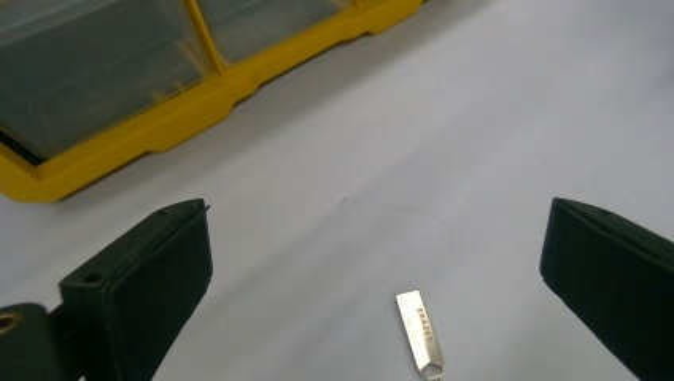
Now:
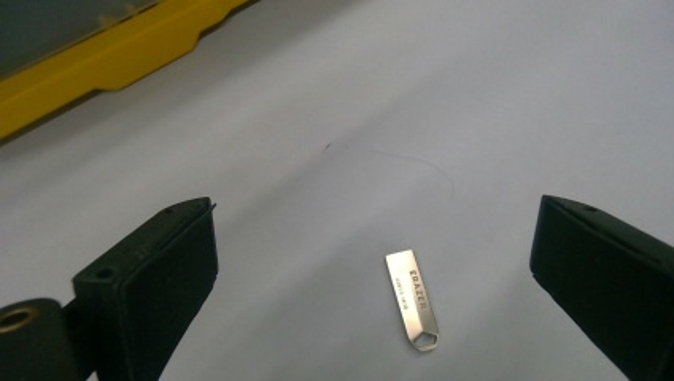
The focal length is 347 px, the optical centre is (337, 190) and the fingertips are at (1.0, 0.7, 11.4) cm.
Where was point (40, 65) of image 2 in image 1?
[105, 134]
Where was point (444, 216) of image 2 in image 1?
[446, 261]
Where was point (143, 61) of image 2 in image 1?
[187, 127]
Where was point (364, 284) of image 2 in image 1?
[377, 321]
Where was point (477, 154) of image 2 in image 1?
[474, 207]
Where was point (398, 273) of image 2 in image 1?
[407, 310]
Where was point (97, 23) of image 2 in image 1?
[152, 99]
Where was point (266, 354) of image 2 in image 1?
out of view
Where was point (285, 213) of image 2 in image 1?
[306, 259]
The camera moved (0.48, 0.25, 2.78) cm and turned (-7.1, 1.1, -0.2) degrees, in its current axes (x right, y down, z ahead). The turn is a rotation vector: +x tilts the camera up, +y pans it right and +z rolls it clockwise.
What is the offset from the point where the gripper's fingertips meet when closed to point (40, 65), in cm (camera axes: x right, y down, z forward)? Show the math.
Match in image 1: (105, 134)
Lens distortion: small
Corrected for the turn = (105, 134) rotated by (7.1, -1.1, 0.2) degrees = (89, 87)
Parallax in x = 89 - 40 = 49 px
Pixels from centre = 89 - 337 = -248 px
Depth = (focal length * move right - pixels from centre * move ahead) / parallax = (347 * 0.48 - (-248) * 2.78) / 49 = (166.56 - (-689.44)) / 49 = 856 / 49 = 17.5 cm
Right of the camera ~ -15.2 cm
Down from the camera ~ -6.4 cm
Offset = (right, down, depth) - fingertips = (-15.2, -6.4, 17.5) - (1.0, 0.7, 11.4) = (-16.2, -7.1, 6.1) cm
Between the fingers? no
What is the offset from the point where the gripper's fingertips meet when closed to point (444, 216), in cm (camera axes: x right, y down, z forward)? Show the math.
Match in image 1: (446, 261)
Lens distortion: small
Corrected for the turn = (446, 261) rotated by (7.1, -1.1, 0.2) degrees = (437, 217)
Parallax in x = 437 - 444 = -7 px, too small to triangulate
Estimated depth ~ 15.4 cm
Right of the camera = (x - centre x) * depth / focal length = (444 - 337) * 15.4 / 347 = 4.7 cm
Down from the camera = (y - centre y) * depth / focal length = (216 - 190) * 15.4 / 347 = 1.2 cm
Offset = (right, down, depth) - fingertips = (4.7, 1.2, 15.4) - (1.0, 0.7, 11.4) = (3.7, 0.5, 4.0) cm
Between the fingers? no
